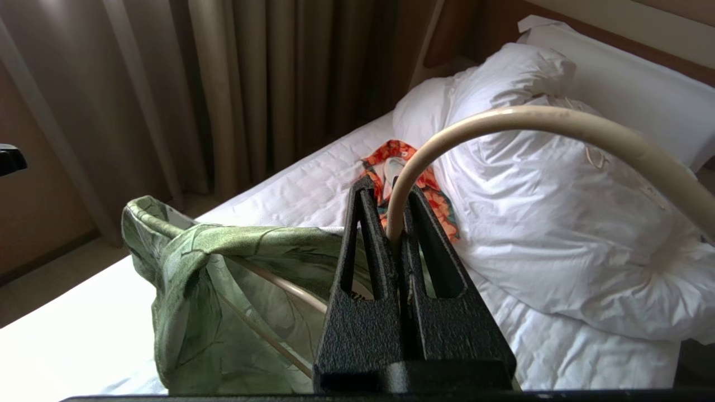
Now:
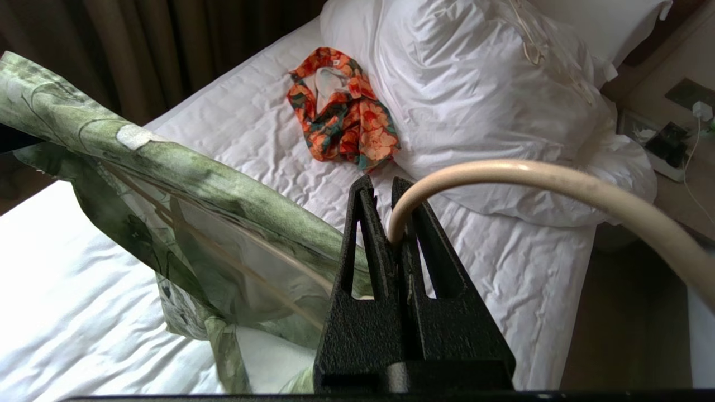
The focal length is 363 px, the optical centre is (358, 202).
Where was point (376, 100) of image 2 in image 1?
[439, 190]
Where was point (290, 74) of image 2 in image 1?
[361, 161]
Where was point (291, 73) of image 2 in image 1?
[363, 161]
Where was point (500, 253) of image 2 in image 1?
[562, 358]
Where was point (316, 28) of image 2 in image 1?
[389, 123]
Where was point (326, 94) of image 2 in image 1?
[393, 181]
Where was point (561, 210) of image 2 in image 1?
[632, 319]
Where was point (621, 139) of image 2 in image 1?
[705, 248]
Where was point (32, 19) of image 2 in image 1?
[165, 107]
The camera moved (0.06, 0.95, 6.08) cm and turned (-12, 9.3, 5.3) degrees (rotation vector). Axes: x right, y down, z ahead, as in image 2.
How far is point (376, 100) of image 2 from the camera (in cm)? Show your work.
Match in image 1: (439, 190)
Lens distortion: small
Without the rotation = (439, 190) rotated by (12, -9.3, -5.3) degrees = (375, 108)
Disparity in y = 108 - 100 = 8 px, too small to triangulate
Estimated depth ≈ 100.6 cm
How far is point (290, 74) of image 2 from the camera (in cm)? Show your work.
Match in image 1: (361, 161)
Lens distortion: small
Without the rotation = (361, 161) rotated by (12, -9.3, -5.3) degrees = (292, 83)
Disparity in y = 83 - 74 = 9 px, too small to triangulate
Estimated depth ≈ 112.6 cm
